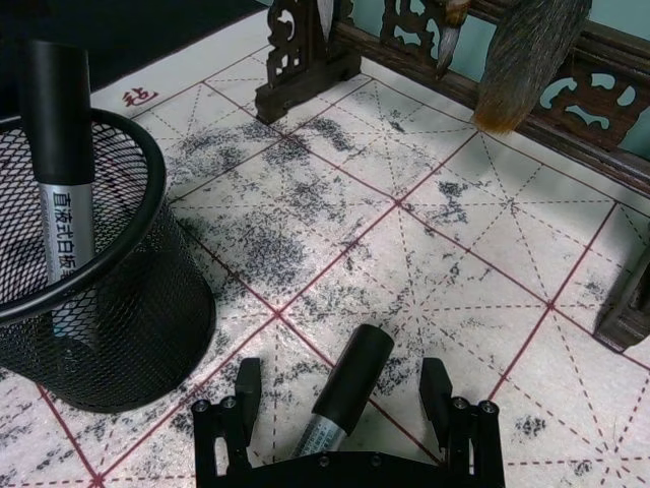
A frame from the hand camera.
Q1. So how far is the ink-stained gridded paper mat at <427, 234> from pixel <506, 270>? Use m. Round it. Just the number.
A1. 0.05

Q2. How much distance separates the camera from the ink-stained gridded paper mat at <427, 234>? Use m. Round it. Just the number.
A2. 0.23

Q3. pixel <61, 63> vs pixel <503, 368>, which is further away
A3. pixel <503, 368>

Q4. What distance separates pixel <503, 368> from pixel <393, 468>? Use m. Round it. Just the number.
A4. 0.11

